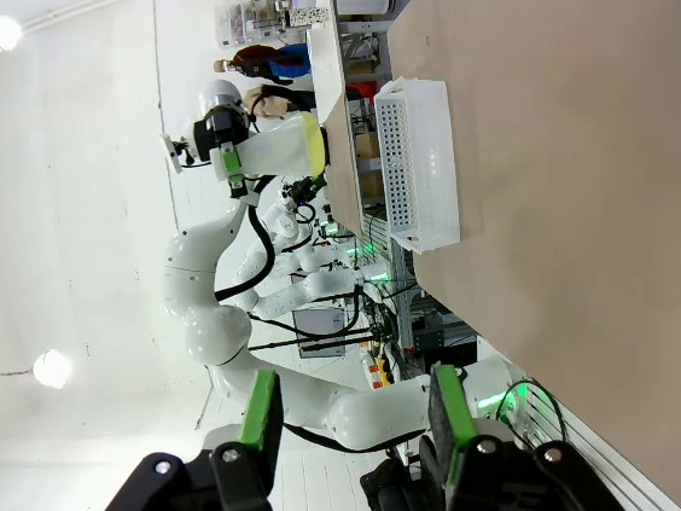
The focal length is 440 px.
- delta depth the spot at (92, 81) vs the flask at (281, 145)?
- 3.08 meters
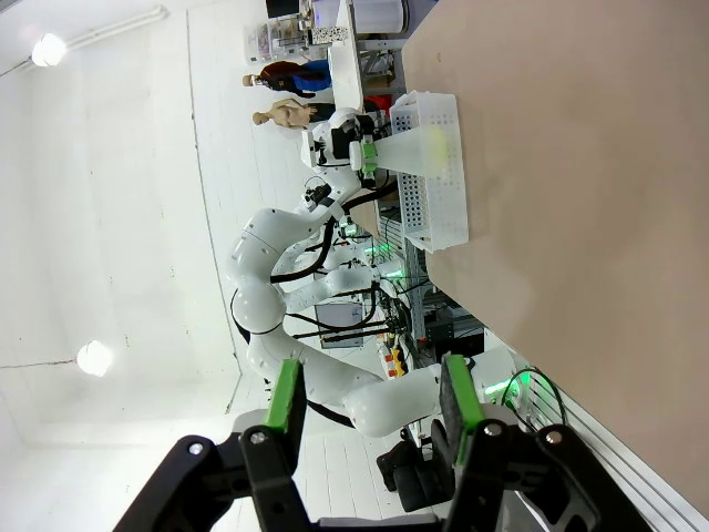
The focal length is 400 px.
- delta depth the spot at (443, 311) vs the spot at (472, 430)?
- 2.10 meters
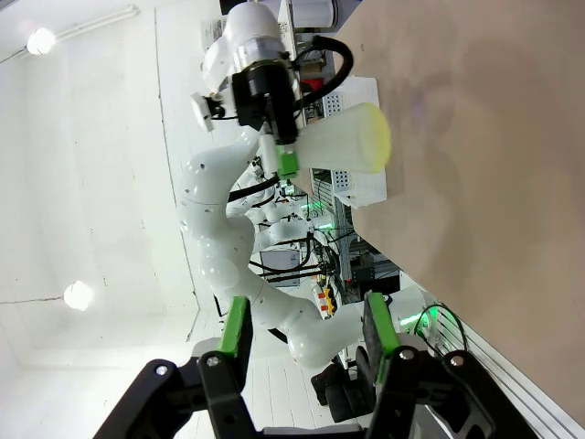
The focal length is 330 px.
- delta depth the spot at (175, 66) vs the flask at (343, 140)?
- 3.41 meters
